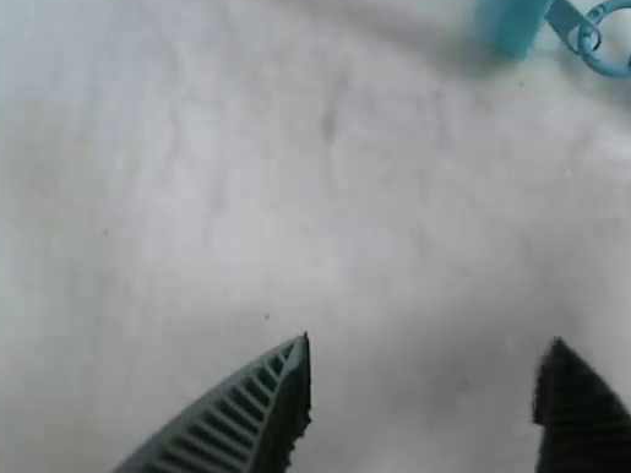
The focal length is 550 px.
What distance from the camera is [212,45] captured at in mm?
175

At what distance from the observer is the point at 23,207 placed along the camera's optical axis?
17.5 cm

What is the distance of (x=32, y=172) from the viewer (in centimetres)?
17.7

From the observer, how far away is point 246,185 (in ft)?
0.546

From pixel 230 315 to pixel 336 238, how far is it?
0.038 metres

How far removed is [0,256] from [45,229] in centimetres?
1.6

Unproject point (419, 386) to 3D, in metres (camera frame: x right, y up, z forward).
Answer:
(0.028, -0.041, 0.149)

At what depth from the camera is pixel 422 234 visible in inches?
6.18

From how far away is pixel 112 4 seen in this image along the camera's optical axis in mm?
183

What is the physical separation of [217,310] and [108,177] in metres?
0.054

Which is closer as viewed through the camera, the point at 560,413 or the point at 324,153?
the point at 560,413

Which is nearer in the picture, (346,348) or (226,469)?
(226,469)

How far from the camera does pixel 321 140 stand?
0.544 feet

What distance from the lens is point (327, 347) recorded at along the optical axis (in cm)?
15.4

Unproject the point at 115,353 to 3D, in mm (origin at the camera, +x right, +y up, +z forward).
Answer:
(-58, -34, 163)

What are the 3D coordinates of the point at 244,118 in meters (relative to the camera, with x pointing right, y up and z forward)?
(-0.022, 0.036, 0.170)

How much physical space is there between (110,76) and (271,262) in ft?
0.261

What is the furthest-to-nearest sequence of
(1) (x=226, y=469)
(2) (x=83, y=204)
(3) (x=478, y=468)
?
1. (2) (x=83, y=204)
2. (3) (x=478, y=468)
3. (1) (x=226, y=469)

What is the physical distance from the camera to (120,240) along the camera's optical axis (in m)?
0.169

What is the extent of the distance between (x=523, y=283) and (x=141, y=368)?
0.364ft

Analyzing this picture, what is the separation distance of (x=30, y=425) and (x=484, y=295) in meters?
0.135

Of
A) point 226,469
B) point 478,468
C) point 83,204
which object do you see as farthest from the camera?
point 83,204

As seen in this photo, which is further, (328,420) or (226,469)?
(328,420)
